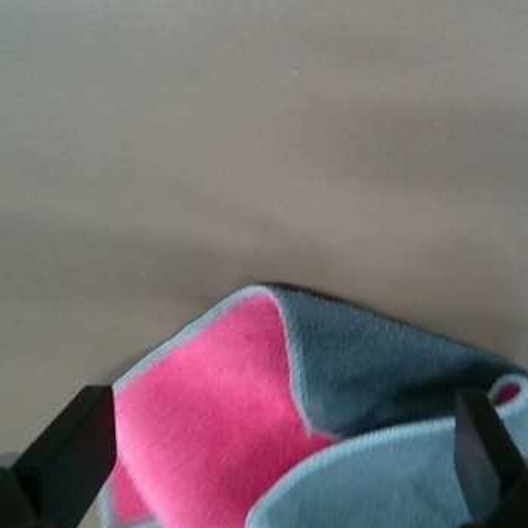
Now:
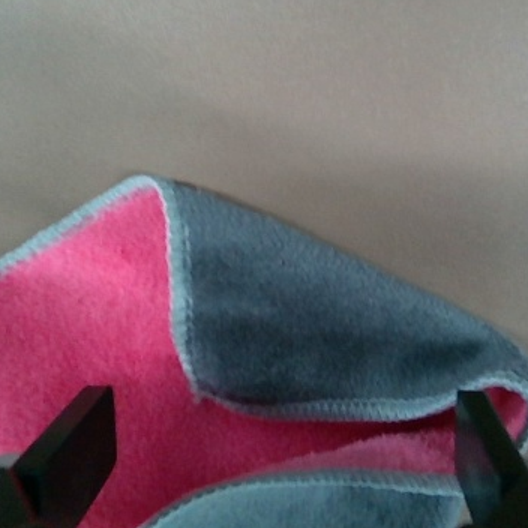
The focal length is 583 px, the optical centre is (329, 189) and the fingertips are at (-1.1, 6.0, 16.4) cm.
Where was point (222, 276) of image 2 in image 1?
[324, 354]
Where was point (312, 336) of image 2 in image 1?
[389, 386]
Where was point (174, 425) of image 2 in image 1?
[293, 453]
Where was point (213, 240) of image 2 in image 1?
[316, 332]
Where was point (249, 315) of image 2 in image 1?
[344, 378]
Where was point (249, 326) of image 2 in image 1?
[345, 384]
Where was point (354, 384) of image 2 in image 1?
[421, 414]
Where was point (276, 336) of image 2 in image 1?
[364, 389]
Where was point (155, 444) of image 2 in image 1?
[282, 467]
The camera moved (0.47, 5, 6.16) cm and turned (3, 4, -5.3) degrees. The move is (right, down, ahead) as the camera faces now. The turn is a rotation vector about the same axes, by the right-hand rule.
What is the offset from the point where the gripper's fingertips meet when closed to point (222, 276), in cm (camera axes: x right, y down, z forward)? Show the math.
Same point in image 1: (324, 354)
Lens distortion: small
Corrected for the turn = (324, 354) rotated by (-3, -4, 5.3) degrees = (266, 385)
Disparity in y = 385 − 276 = 109 px
Pixels from centre = 385 − 189 = 196 px
Depth = (focal length × move down − pixels from centre × move ahead) / disparity = (583 × 5 − 196 × 6.16) / 109 = (2915 − 1207.36) / 109 = 1707.64 / 109 = 15.7 cm
Right of the camera = (x − centre x) × depth / focal length = (222 − 329) × 15.7 / 583 = -2.9 cm
Down from the camera = (y − centre y) × depth / focal length = (276 − 189) × 15.7 / 583 = 2.3 cm
Offset = (right, down, depth) − fingertips = (-2.9, 2.3, 15.7) − (-1.1, 6.0, 16.4) = (-1.8, -3.7, -0.7) cm
Would the fingertips close on that exact spot? no
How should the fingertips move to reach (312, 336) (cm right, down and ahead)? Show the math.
Same point in image 1: (389, 386)
Lens distortion: small
Corrected for the turn = (389, 386) rotated by (-3, -4, 5.3) degrees = (329, 423)
Disparity in y = 423 − 336 = 87 px
Pixels from centre = 423 − 189 = 234 px
Depth = (focal length × move down − pixels from centre × move ahead) / disparity = (583 × 5 − 234 × 6.16) / 87 = (2915 − 1441.44) / 87 = 1473.56 / 87 = 16.9 cm
Right of the camera = (x − centre x) × depth / focal length = (312 − 329) × 16.9 / 583 = -0.5 cm
Down from the camera = (y − centre y) × depth / focal length = (336 − 189) × 16.9 / 583 = 4.3 cm
Offset = (right, down, depth) − fingertips = (-0.5, 4.3, 16.9) − (-1.1, 6.0, 16.4) = (0.6, -1.7, 0.5) cm
Would the fingertips close on that exact spot? maybe
